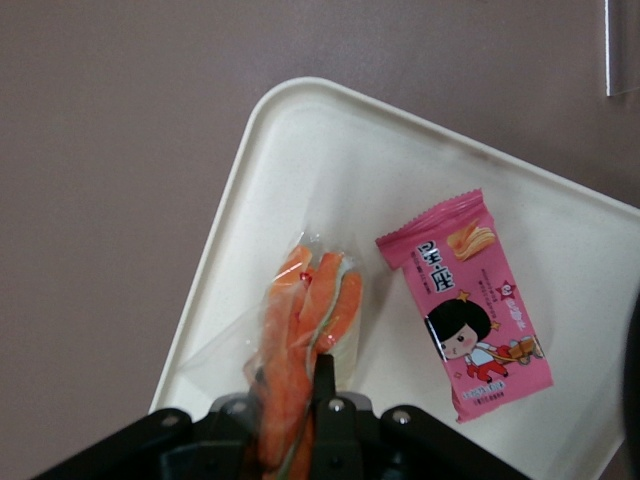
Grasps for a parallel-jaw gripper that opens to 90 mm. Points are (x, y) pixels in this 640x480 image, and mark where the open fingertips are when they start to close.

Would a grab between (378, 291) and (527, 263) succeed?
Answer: Yes

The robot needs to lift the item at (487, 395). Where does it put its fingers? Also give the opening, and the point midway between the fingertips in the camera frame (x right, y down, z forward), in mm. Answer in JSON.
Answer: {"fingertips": [[402, 324], [522, 276]], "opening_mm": 70, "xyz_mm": [76, 34, 215]}

